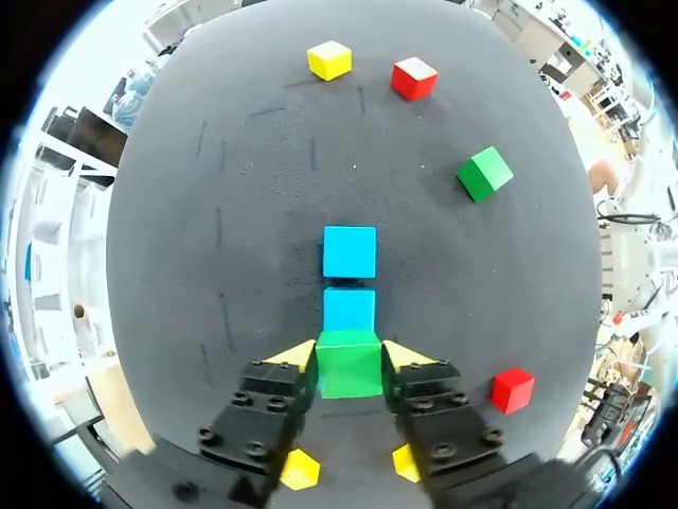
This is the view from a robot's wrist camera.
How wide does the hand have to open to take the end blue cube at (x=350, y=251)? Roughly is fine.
3 cm.
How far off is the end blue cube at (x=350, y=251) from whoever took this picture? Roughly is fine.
13 cm.
